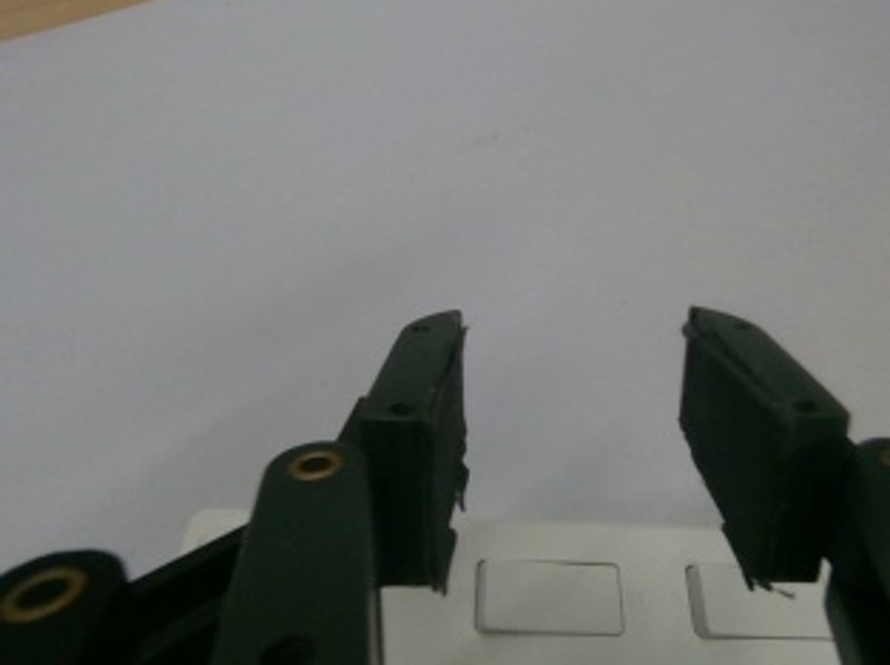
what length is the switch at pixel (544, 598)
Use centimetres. 2.9 cm end to end.
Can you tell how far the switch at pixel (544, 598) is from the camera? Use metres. 0.124 m or so.
